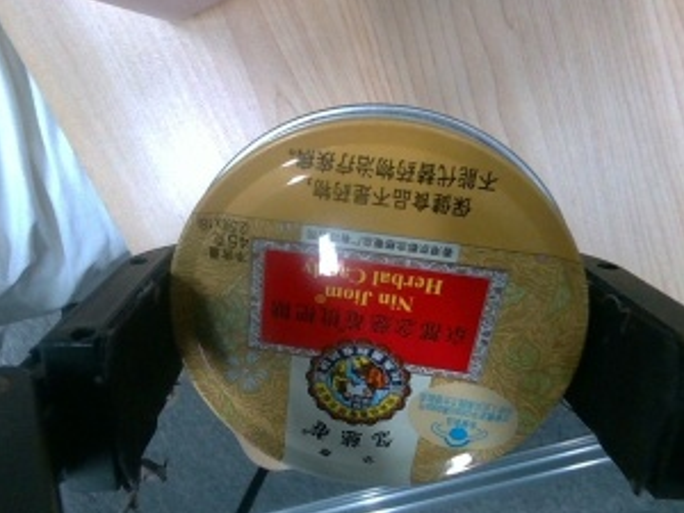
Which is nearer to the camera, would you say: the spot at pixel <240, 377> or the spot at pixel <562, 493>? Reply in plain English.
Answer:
Looking at the spot at pixel <240, 377> and the spot at pixel <562, 493>, what sits nearer the lens is the spot at pixel <240, 377>.
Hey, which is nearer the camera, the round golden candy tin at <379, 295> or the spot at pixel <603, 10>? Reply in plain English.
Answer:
Checking the round golden candy tin at <379, 295> against the spot at pixel <603, 10>, the one with less depth is the round golden candy tin at <379, 295>.
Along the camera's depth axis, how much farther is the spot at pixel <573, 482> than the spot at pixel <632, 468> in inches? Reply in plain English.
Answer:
The range offset of the spot at pixel <573, 482> beyond the spot at pixel <632, 468> is 43.1 in.
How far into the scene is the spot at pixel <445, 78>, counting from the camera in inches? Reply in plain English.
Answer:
The spot at pixel <445, 78> sits 10.8 in from the camera.
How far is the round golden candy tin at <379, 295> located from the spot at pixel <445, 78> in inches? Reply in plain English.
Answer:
The Euclidean distance from the round golden candy tin at <379, 295> to the spot at pixel <445, 78> measures 8.9 in.
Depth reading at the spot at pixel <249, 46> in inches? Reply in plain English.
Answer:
Seen from the camera, the spot at pixel <249, 46> lies at a depth of 10.5 in.
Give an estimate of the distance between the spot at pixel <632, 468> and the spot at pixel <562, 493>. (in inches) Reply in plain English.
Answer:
The real-world distance between the spot at pixel <632, 468> and the spot at pixel <562, 493> is approximately 51.5 in.
